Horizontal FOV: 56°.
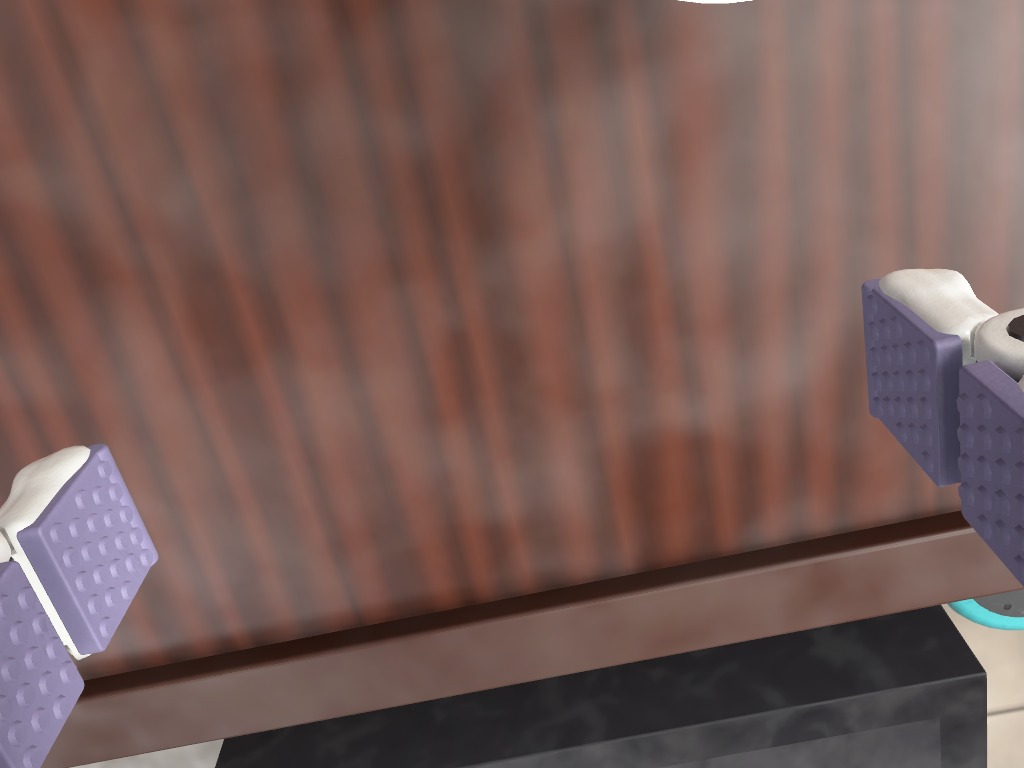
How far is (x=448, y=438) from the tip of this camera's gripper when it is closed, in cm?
15.1

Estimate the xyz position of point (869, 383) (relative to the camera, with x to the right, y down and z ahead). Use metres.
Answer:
(0.054, 0.000, 0.145)

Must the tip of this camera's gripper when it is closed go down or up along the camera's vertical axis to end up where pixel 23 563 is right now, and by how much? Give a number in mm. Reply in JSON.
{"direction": "down", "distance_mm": 18}

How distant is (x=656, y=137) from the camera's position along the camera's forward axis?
0.260m

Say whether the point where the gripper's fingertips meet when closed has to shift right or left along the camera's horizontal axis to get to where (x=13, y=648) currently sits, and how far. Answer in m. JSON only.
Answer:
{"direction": "left", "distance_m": 0.058}

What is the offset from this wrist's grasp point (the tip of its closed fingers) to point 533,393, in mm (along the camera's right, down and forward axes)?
(10, -3, 143)

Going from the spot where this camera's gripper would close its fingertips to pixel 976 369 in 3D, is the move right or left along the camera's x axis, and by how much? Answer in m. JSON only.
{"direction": "right", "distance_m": 0.058}

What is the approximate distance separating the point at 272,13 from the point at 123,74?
1.69 inches

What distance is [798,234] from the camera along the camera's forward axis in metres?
0.273

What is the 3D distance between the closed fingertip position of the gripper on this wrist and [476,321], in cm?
13.5

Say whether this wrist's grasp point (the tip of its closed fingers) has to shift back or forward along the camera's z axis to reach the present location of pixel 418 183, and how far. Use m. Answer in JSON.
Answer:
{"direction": "forward", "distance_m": 0.115}

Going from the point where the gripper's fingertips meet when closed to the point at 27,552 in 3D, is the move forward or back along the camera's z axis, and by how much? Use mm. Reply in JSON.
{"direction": "back", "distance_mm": 21}

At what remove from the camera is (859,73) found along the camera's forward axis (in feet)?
0.834

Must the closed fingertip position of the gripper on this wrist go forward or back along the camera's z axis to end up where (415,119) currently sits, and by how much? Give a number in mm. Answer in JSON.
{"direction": "forward", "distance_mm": 107}

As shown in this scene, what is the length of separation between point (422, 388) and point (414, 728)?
1.548 ft

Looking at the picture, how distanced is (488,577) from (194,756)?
1.242 m

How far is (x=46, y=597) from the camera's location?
13.2 cm

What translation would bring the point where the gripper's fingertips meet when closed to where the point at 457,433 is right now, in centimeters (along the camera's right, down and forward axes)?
(-1.3, 0.9, 14.9)

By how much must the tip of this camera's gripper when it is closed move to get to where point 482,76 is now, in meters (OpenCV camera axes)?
(-0.004, -0.087, 0.103)

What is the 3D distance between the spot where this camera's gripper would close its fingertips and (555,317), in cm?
13.6
